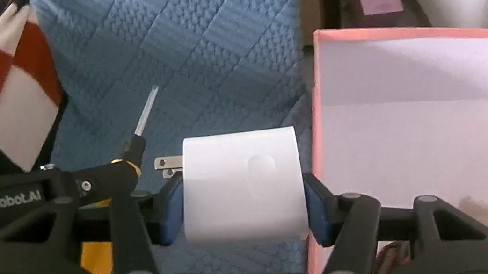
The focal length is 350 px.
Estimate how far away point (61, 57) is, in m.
0.44
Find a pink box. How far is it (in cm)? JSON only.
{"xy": [424, 35], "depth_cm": 35.1}
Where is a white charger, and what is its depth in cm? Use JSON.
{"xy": [241, 189], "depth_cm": 12.2}
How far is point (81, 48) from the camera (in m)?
0.43
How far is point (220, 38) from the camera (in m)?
0.41
